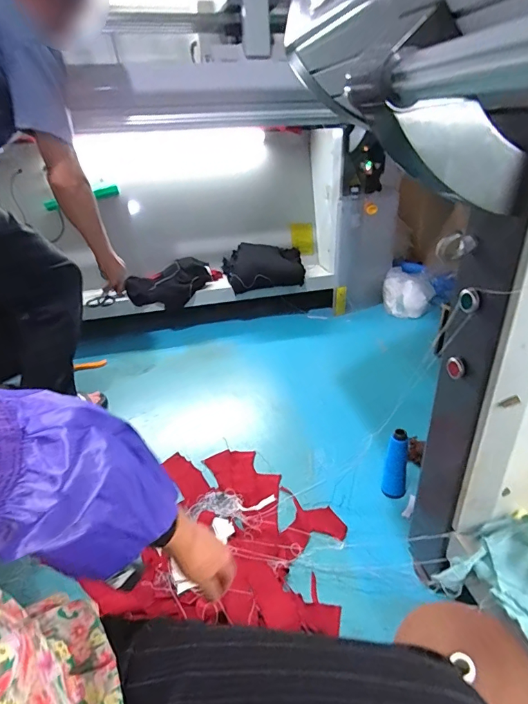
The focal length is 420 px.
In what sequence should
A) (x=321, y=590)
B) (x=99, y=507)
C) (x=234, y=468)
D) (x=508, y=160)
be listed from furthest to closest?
(x=234, y=468), (x=321, y=590), (x=508, y=160), (x=99, y=507)

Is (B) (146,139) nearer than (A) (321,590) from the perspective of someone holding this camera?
No

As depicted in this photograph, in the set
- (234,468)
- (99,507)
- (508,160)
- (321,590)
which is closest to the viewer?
(99,507)

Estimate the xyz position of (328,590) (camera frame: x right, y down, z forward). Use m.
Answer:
(0.124, 0.458, 0.797)

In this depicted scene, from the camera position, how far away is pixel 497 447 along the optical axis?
0.58m

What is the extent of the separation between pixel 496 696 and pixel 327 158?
74.61 inches

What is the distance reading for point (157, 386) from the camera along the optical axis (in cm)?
151.8

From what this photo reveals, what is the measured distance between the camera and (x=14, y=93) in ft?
2.87

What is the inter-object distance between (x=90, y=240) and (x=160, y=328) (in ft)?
2.55

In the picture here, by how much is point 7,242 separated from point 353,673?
1.05m

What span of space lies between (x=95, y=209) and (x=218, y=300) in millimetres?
814

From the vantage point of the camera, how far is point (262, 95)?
129.7cm

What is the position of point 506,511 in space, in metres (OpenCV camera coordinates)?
(0.383, 0.252, 0.657)

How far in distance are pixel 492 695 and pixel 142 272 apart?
1729 mm

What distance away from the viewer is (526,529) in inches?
23.68

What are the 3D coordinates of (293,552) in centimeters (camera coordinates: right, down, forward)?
(5.6, 38.3, 79.3)

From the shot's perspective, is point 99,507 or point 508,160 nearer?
point 99,507

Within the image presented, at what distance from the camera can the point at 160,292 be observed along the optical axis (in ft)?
5.75

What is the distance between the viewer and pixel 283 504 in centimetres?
96.7

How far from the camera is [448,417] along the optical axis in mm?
646

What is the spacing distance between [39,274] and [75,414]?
0.95 m

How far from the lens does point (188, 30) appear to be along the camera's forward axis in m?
1.58
